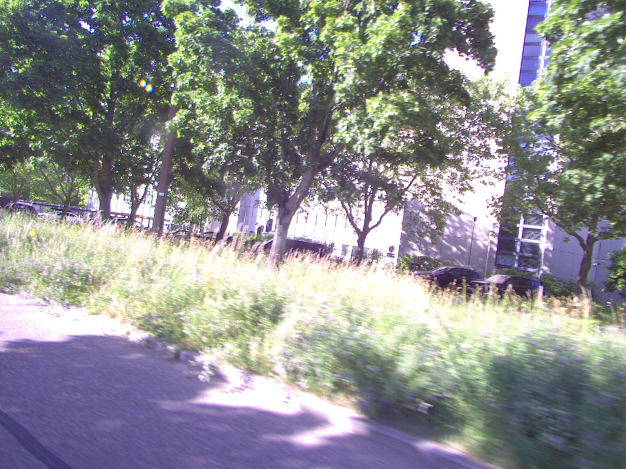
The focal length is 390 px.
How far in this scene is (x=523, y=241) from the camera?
3019 cm

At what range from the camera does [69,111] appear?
16.5 meters

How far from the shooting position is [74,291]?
20.8 ft

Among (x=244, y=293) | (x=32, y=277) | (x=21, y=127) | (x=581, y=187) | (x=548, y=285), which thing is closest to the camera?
(x=244, y=293)

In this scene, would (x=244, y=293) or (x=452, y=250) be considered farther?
(x=452, y=250)

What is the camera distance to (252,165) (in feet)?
44.6

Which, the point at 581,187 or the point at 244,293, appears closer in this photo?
the point at 244,293

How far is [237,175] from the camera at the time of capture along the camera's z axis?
52.6 feet

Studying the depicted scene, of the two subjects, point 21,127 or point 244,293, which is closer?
point 244,293

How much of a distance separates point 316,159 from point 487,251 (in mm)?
22637

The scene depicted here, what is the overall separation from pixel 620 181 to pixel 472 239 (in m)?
22.8

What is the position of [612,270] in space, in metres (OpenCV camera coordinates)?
(21.53, 2.50, 26.91)

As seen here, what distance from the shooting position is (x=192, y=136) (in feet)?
43.1

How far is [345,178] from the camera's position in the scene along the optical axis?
12630 millimetres

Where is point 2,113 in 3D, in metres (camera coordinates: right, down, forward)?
(-13.20, -4.97, 17.19)

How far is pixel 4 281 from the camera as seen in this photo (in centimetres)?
676

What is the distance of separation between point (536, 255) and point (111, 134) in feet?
97.5

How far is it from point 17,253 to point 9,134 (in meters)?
11.8

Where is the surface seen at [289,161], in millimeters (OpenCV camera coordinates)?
(-842, -2573, 14320)

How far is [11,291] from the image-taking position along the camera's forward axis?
255 inches

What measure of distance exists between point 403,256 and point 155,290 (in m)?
27.0

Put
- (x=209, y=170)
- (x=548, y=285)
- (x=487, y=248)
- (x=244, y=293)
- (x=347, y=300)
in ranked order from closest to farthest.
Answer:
(x=244, y=293), (x=347, y=300), (x=209, y=170), (x=548, y=285), (x=487, y=248)

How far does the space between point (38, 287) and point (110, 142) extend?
12.4 m
